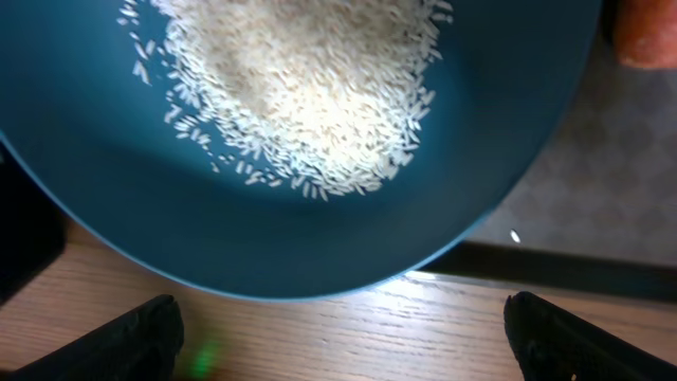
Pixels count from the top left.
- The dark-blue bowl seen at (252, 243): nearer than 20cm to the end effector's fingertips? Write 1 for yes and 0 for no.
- 1
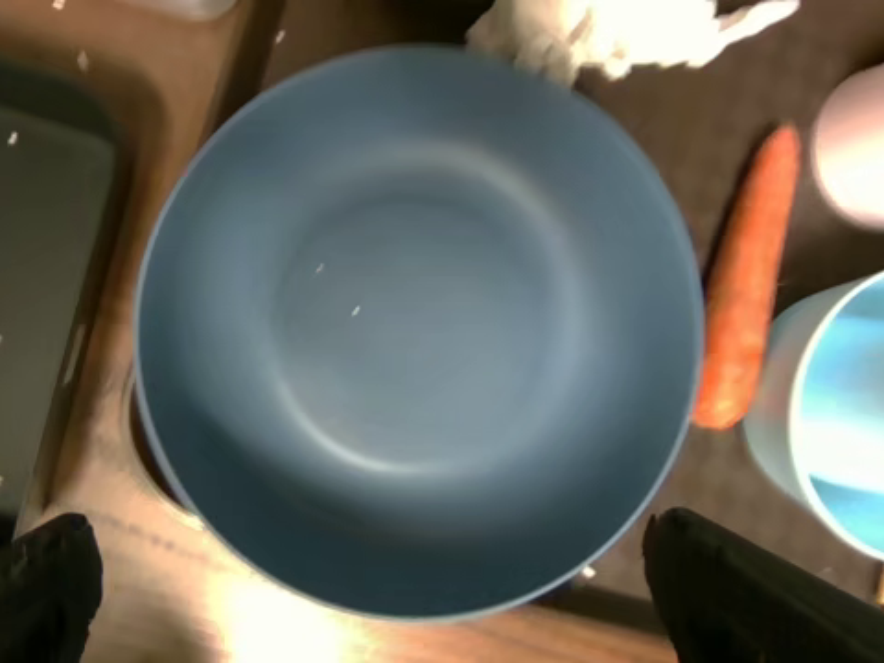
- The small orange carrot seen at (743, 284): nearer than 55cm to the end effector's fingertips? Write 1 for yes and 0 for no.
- 1
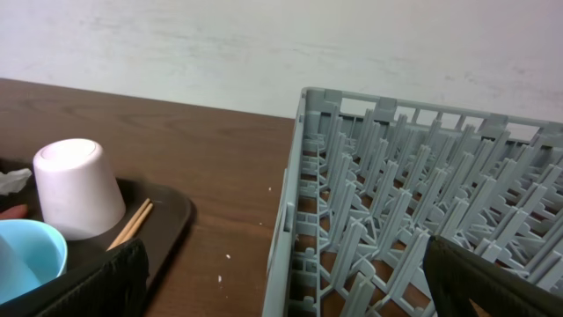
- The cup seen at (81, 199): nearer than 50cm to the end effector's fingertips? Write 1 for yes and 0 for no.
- 1
